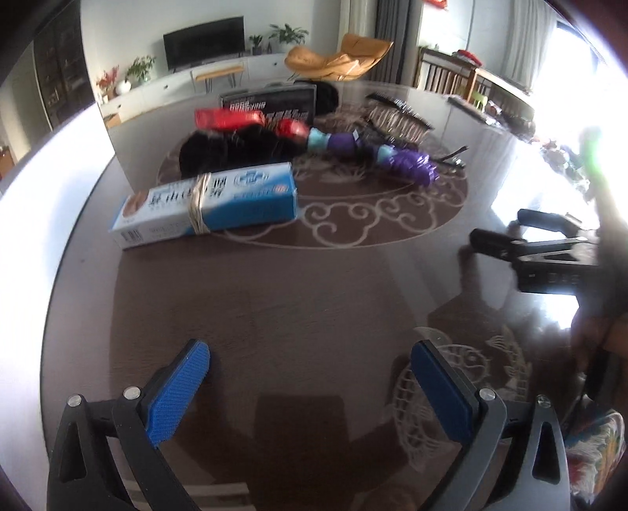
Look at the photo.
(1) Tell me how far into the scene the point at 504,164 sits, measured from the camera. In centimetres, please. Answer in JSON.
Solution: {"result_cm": 23.0}
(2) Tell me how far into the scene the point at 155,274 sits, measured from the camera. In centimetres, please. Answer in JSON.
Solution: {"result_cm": 15.1}
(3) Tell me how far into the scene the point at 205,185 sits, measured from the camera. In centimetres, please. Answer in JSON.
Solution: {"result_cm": 15.8}
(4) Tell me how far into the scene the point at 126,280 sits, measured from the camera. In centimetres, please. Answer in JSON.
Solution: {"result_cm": 15.0}
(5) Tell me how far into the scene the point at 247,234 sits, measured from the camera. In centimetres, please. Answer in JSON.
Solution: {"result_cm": 16.6}
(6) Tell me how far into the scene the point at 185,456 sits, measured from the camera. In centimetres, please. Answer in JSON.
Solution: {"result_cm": 8.9}
